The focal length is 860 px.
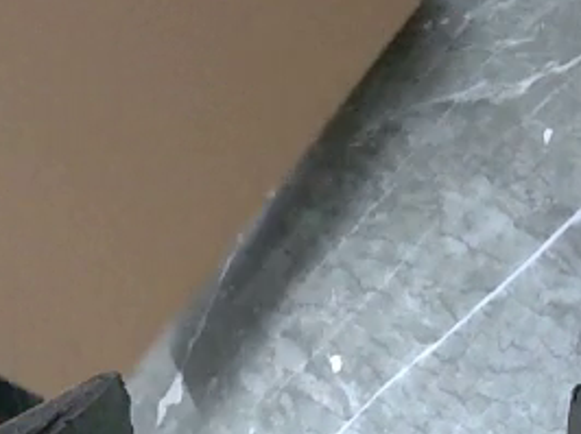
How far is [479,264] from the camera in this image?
0.298 metres

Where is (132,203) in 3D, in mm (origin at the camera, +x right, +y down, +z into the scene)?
(-65, -5, 370)

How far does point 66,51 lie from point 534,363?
20.6cm

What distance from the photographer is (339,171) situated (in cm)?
38.7

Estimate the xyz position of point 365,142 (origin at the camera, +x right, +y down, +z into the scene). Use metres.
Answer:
(0.033, -0.032, 0.375)

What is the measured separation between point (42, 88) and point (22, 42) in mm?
18

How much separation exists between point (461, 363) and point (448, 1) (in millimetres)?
149

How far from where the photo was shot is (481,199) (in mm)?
306

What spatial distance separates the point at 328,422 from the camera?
0.350m

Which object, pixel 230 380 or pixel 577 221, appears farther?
pixel 230 380

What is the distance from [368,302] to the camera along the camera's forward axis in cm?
34.6

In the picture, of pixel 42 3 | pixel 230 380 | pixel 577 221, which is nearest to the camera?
pixel 577 221

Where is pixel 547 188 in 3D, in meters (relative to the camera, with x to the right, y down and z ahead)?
(0.086, -0.010, 0.280)

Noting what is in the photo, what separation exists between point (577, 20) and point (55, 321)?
264 millimetres

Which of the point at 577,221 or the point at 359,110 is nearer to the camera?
the point at 577,221

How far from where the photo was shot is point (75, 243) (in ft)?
1.254

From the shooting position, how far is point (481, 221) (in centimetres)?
30.3

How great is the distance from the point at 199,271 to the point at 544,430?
182 mm

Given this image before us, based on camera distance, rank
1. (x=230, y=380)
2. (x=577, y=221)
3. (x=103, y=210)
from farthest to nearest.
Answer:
(x=230, y=380)
(x=103, y=210)
(x=577, y=221)

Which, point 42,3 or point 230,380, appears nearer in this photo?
point 42,3

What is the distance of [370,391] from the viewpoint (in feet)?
1.092

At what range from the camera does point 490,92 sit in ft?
1.036

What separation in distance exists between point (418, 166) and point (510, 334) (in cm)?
8.8
